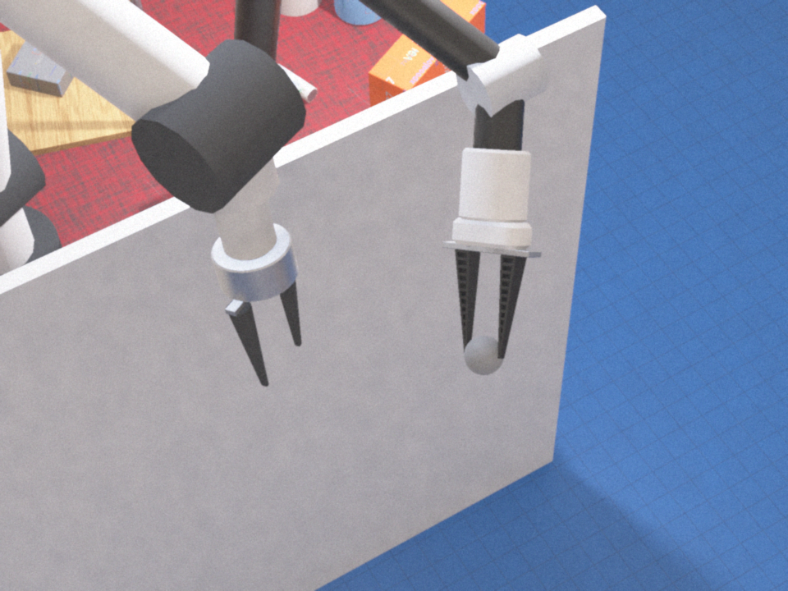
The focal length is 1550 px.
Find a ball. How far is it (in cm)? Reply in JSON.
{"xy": [483, 355], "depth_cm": 153.4}
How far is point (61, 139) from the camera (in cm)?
202.3
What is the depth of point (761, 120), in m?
2.990
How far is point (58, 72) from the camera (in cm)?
205.2
